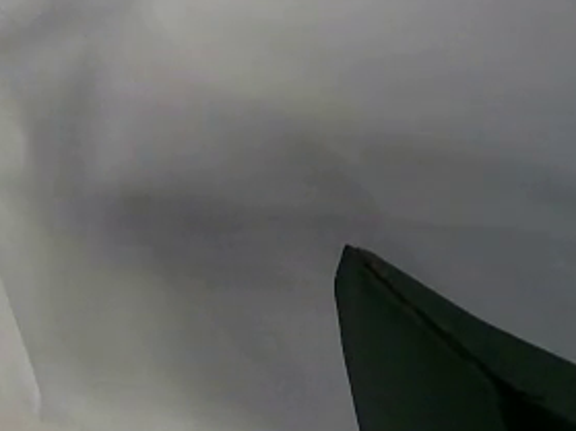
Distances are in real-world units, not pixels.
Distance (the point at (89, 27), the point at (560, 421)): 161 millimetres
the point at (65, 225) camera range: 226 millimetres
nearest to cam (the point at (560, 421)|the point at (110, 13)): The point at (560, 421)
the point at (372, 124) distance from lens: 196 millimetres
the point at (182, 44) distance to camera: 200 millimetres
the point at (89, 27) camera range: 204 millimetres
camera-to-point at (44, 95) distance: 214 millimetres
